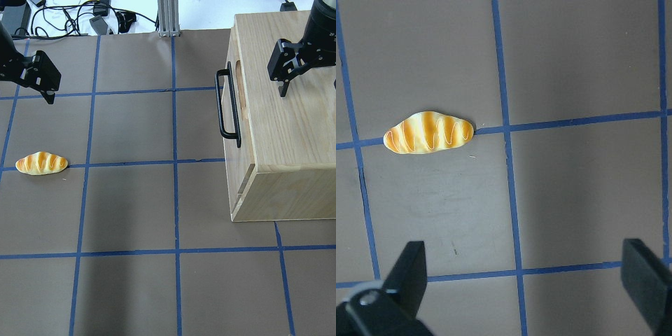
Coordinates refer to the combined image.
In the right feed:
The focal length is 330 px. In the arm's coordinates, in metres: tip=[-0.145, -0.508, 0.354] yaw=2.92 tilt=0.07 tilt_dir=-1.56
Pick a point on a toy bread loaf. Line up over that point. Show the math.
Toy bread loaf: pixel (430, 133)
Spot straight below the gripper: (517, 160)
Offset right in the picture ~ -0.128 m
Offset up in the picture ~ 0.045 m
Picture right, in the arm's axes = (cos(yaw), sin(yaw)) = (cos(2.92), sin(2.92)) = (-0.976, 0.220)
Picture up, in the arm's axes = (-sin(yaw), cos(yaw)) = (-0.220, -0.976)
Move = offset right * picture right + offset up * picture up = -0.128 * (-0.976, 0.220) + 0.045 * (-0.220, -0.976) = (0.115, -0.072) m
Target = tip + move = (-0.145, -0.508) + (0.115, -0.072) = (-0.030, -0.580) m
Distance to move = sqrt(0.115**2 + (-0.072)**2) = 0.136 m
Already lined up (within 0.02 m)? 0.136 >= 0.02, so no
